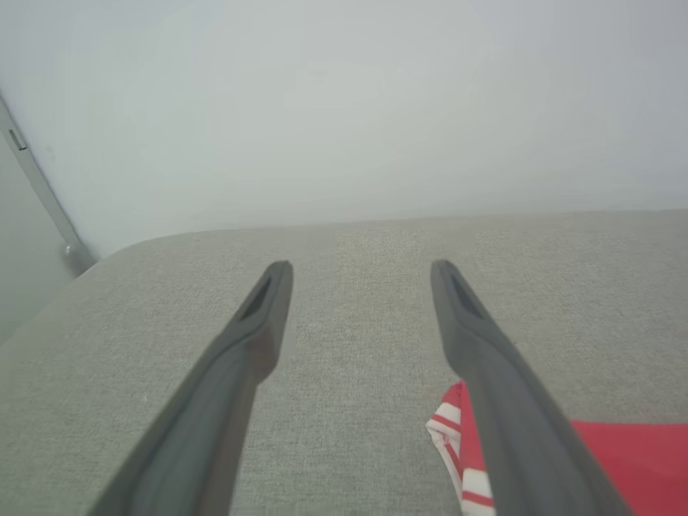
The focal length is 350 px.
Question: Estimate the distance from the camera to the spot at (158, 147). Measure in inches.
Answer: 25.1in

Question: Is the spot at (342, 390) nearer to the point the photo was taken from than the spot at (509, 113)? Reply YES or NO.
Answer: YES

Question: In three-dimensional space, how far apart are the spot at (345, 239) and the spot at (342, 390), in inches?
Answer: 8.2in

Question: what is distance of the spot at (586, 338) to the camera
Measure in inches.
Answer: 9.5in

